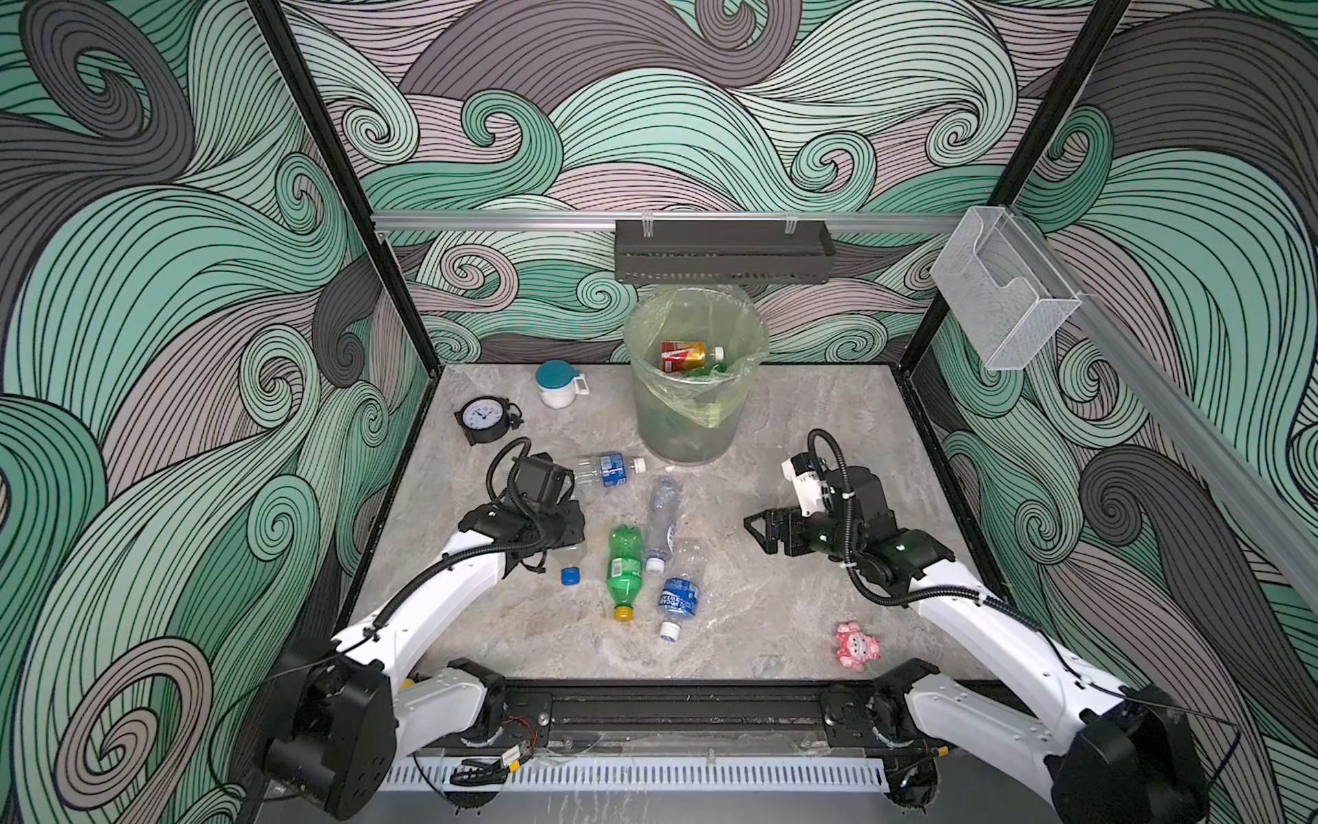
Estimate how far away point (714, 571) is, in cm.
90.8
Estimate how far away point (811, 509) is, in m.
0.736
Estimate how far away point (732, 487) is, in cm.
101.4
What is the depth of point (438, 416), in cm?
113.7
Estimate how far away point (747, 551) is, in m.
0.927
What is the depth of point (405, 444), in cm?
113.8
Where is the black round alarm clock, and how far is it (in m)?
(483, 419), 1.093 m
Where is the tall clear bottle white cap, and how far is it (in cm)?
(668, 499), 98.3 cm
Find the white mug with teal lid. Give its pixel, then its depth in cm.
(559, 383), 110.2 cm
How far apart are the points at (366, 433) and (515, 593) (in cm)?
44.5
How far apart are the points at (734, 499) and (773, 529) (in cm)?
27.9
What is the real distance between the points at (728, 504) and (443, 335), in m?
0.785
